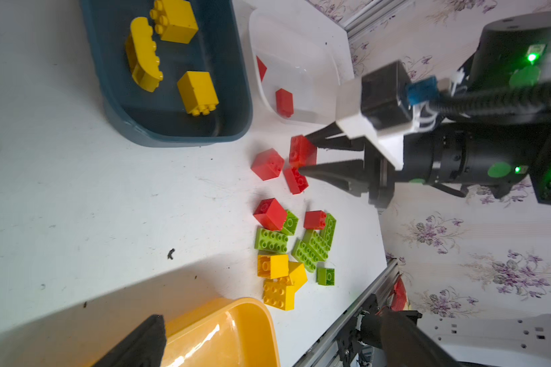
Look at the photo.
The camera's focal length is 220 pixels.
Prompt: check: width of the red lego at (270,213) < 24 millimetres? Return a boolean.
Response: false

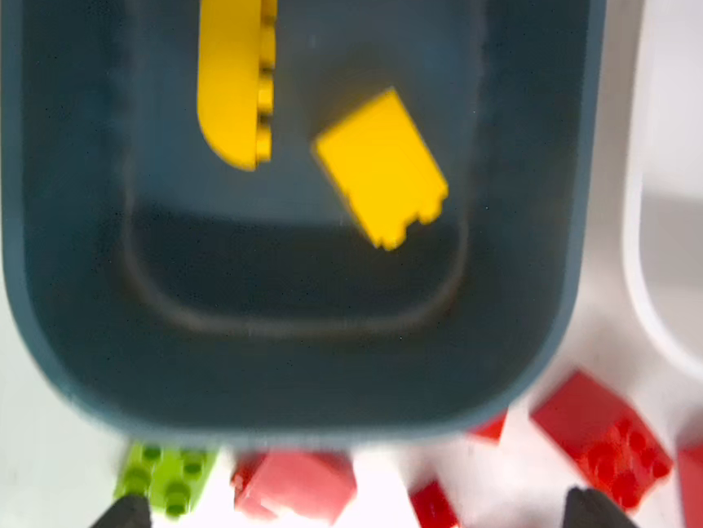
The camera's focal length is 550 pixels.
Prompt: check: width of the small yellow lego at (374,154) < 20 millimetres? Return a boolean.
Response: false

